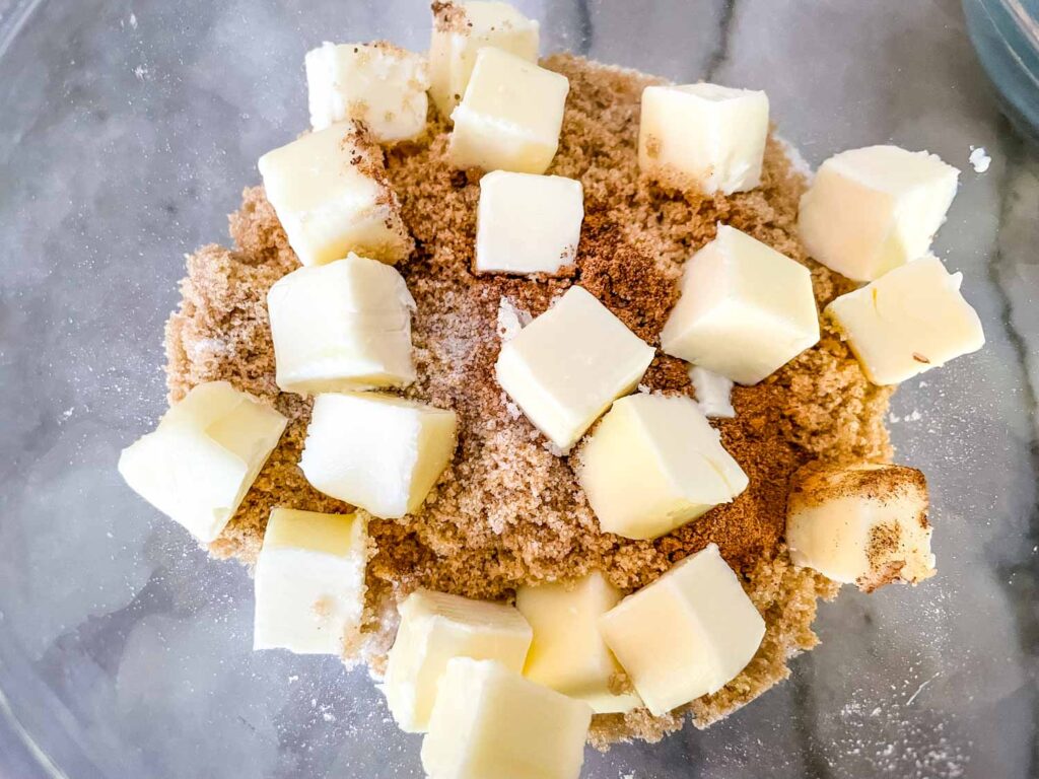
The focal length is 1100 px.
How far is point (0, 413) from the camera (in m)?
0.196
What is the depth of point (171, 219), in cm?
20.8
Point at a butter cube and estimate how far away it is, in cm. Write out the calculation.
Position in the image: (685, 633)
Edges: (633, 679), (739, 582)
Size in the image = sqrt((739 - 633)^2 + (679 - 582)^2) = 144 px
Physical size ≈ 2.1 cm
Depth = focal length * physical size / size in the image = 1100 * 2.1 / 144 = 16.0 cm
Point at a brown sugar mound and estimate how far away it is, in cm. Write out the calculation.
Position in the image: (499, 444)
Edges: (187, 284), (889, 455)
Size in the image = sqrt((889 - 187)^2 + (455 - 284)^2) = 723 px
Physical size ≈ 11.6 cm
Depth = focal length * physical size / size in the image = 1100 * 11.6 / 723 = 17.6 cm
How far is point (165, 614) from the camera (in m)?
0.195
